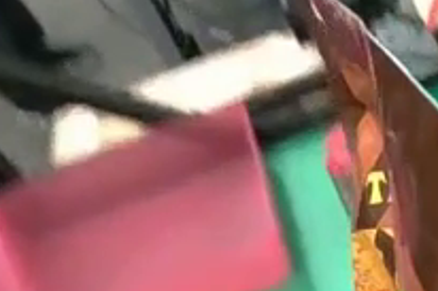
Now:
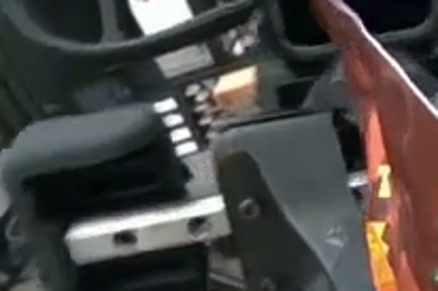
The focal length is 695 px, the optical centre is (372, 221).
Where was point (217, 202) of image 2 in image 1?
out of view
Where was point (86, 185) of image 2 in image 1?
out of view
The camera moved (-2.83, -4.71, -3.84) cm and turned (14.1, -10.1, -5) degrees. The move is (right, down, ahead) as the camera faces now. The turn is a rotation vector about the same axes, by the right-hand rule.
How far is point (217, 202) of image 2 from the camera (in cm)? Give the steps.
Match in image 1: out of view, so can't triangulate
Depth by eye ≈ 18.3 cm
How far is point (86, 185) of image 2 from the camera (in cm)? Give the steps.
Match in image 1: out of view, so can't triangulate
Depth by eye ≈ 18.1 cm
